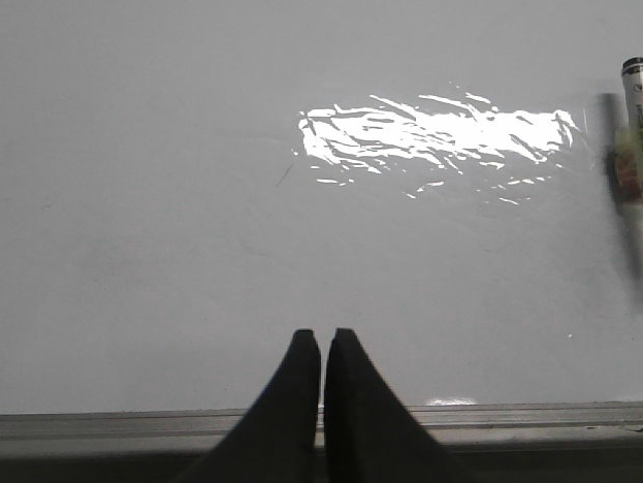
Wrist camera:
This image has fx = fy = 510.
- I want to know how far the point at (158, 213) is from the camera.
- 264 millimeters
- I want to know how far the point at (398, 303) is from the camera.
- 262 millimeters
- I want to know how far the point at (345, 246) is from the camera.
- 268 millimeters
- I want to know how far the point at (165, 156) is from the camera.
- 274 millimeters
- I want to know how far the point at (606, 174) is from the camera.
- 294 millimeters
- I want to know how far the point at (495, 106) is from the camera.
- 301 millimeters
